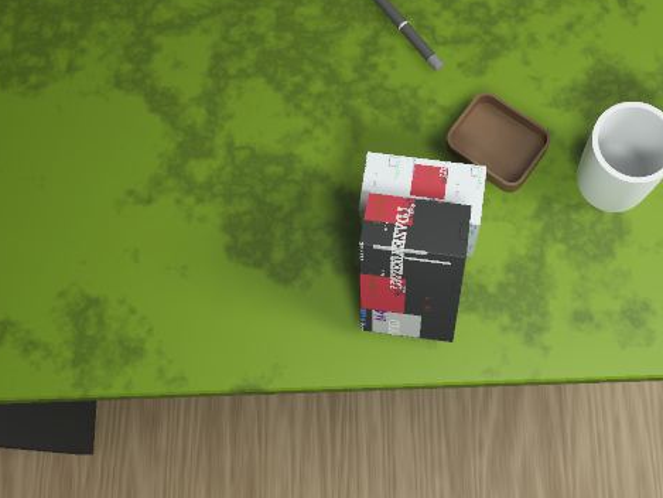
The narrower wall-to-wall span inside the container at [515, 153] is 0.054 m.
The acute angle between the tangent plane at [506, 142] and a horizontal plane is 0 deg.
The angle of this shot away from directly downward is 15 deg.
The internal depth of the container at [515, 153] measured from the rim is 0.016 m.
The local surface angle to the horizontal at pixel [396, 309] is 71 deg.
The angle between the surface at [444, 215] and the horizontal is 19 deg.
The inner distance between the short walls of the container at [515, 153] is 0.068 m.
